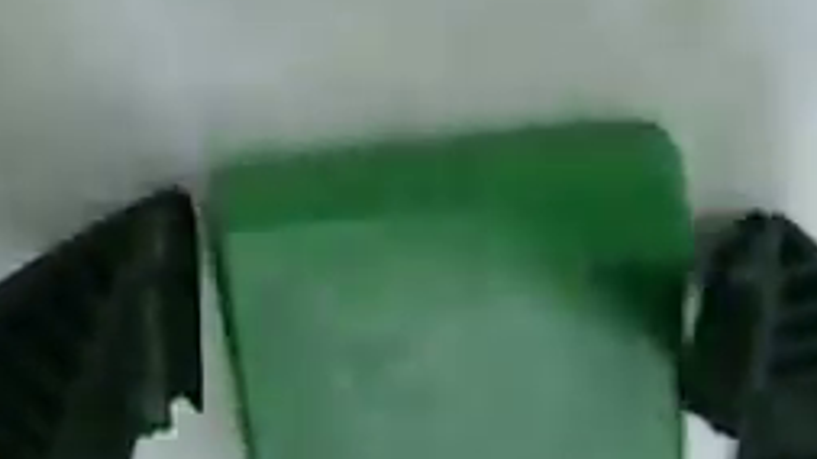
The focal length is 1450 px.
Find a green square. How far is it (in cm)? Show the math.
Position in the image: (456, 308)
Edges: (237, 368), (680, 322)
Apparent size = √((680 - 237)² + (368 - 322)²) = 445 px
True size ≈ 3.6 cm
Distance from the camera = focal length × true size / apparent size = 1450 × 3.6 / 445 = 11.7 cm
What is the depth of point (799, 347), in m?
0.103
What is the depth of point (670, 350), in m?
0.117
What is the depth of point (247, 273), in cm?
11.5
